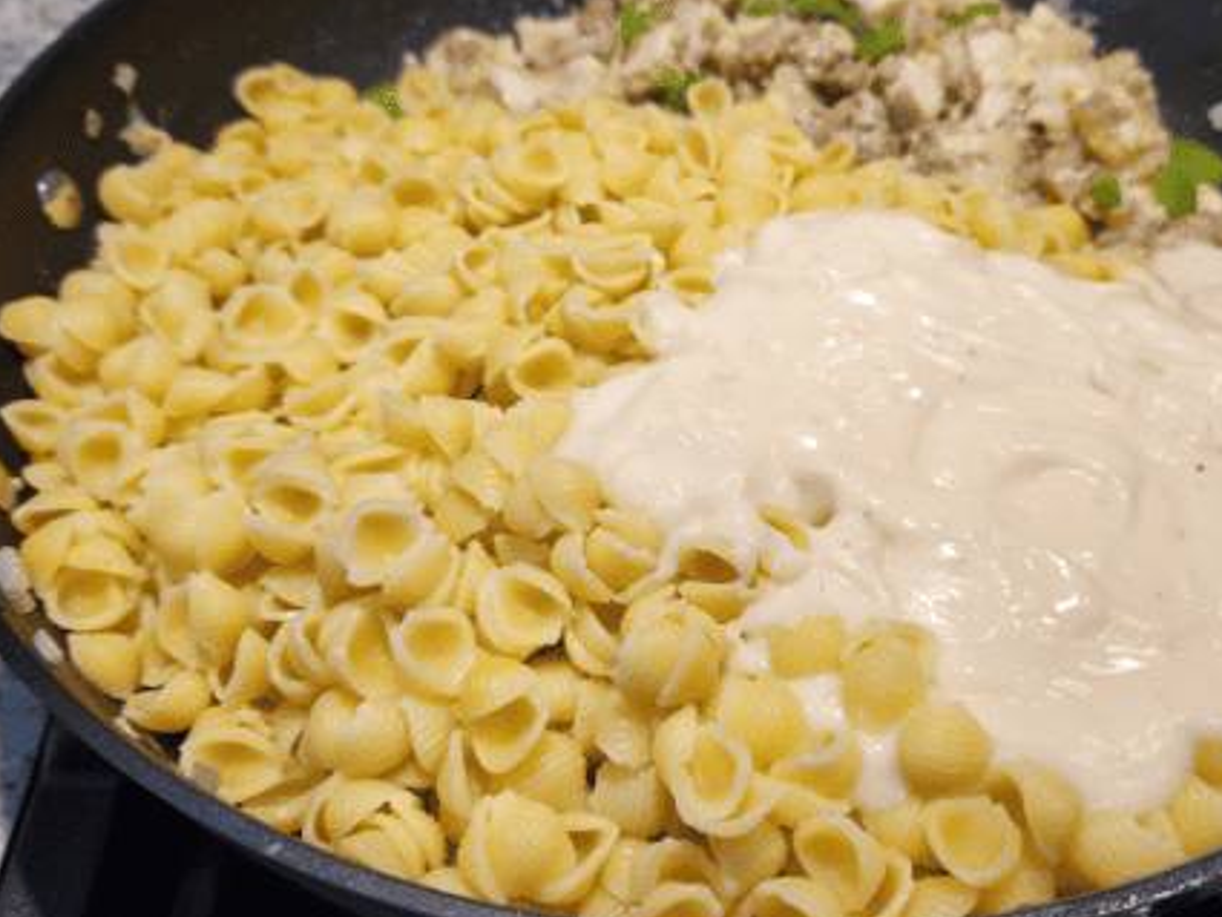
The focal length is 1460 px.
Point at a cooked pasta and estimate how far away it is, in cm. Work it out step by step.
Pixel: (481, 556)
Endpoints: (102, 245), (1068, 892)
Size in the image = √((1068 - 102)² + (892 - 245)²) = 1163 px
Actual size ≈ 19.8 cm
Distance from the camera = focal length · actual size / size in the image = 1460 · 19.8 / 1163 = 24.9 cm
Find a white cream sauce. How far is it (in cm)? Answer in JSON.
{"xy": [1085, 487], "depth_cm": 25.9}
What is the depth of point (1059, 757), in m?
0.228
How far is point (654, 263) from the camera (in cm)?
29.0
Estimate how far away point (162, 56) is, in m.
0.319
